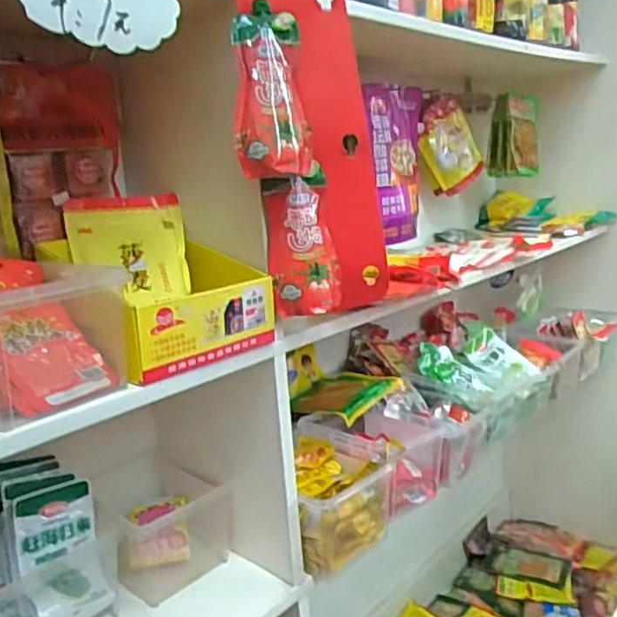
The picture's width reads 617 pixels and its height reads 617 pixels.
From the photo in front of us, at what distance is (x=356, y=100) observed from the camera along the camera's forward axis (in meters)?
0.700

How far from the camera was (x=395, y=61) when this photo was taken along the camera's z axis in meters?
1.485

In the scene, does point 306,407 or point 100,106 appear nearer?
point 100,106

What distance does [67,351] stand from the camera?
0.613m

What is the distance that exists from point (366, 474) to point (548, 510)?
1.361m

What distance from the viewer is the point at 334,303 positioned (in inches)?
28.92

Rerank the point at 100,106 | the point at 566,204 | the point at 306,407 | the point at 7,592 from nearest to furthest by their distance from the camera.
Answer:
the point at 7,592
the point at 100,106
the point at 306,407
the point at 566,204

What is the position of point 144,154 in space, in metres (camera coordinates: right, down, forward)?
(-0.235, -0.220, 0.850)

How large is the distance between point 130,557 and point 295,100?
0.605 meters

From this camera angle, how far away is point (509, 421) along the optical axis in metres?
1.200

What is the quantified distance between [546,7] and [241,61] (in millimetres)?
997

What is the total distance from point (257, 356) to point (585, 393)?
1.423m

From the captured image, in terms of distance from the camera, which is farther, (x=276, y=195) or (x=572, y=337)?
(x=572, y=337)

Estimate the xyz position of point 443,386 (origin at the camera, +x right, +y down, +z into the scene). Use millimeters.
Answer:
(253, 147, 1170)

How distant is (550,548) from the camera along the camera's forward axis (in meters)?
1.789

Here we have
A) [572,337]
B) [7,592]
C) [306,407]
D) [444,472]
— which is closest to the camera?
[7,592]

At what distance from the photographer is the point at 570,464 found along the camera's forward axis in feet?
6.191

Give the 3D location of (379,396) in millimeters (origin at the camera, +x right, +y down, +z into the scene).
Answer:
(127, 157, 1110)

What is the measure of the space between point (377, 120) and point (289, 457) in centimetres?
62.4

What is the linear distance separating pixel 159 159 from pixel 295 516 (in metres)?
0.516

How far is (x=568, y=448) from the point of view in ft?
6.184

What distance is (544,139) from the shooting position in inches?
64.89

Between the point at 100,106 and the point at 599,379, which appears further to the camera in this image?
the point at 599,379
